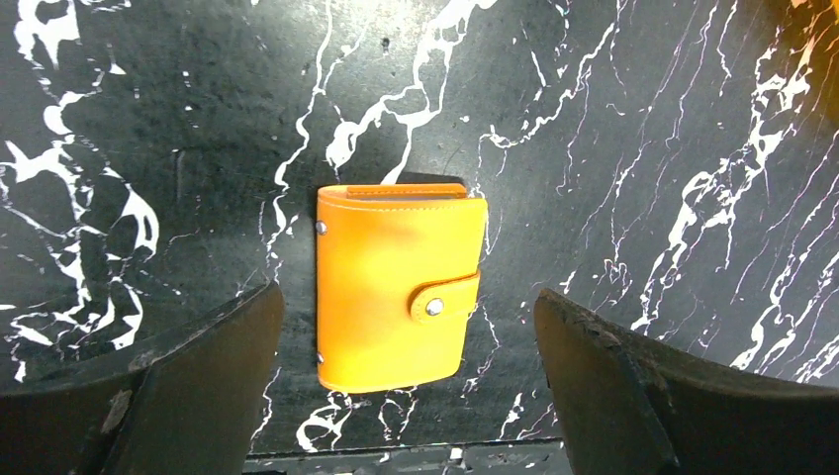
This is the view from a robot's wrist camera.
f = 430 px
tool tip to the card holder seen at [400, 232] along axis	4.0 centimeters
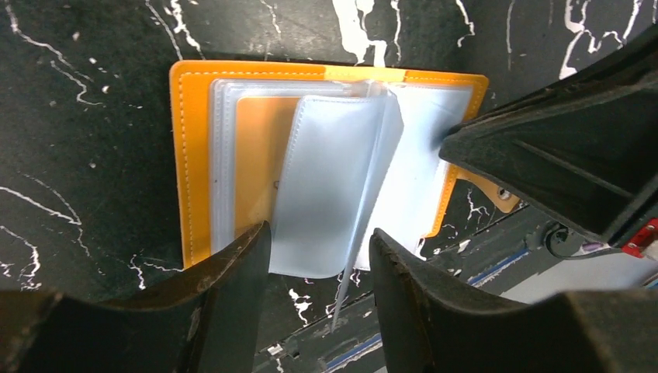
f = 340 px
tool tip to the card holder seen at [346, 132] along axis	2.5 centimeters
